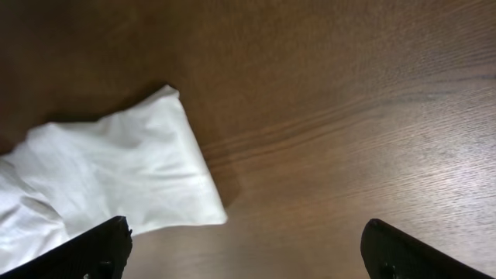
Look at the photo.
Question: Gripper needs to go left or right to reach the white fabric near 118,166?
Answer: left

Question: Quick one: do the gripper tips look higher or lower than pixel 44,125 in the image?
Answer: lower

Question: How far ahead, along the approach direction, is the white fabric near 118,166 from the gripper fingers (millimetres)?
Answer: 199 mm

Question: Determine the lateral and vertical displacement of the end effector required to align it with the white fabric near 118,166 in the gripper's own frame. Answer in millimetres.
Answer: left 162 mm; down 91 mm

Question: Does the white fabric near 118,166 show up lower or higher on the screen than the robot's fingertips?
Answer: higher

